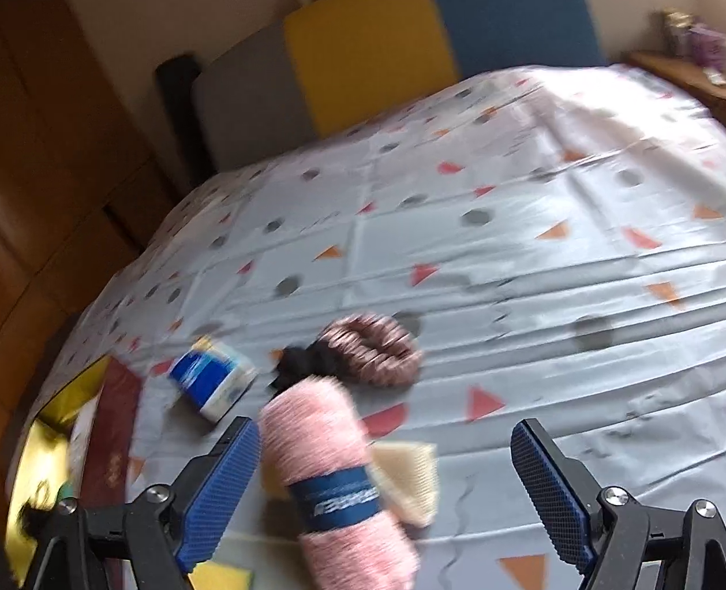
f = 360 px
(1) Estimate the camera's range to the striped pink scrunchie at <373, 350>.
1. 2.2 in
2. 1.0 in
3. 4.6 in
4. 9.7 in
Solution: 4.
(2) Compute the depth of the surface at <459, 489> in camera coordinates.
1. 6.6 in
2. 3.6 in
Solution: 1.
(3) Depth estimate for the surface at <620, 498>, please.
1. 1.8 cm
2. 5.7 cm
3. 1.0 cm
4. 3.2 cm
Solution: 2.
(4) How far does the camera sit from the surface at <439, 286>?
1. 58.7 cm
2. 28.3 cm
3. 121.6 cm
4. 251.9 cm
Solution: 2.
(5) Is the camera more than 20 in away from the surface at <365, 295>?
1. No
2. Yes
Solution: 1.
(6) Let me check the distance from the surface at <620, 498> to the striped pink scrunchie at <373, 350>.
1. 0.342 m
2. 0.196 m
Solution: 2.
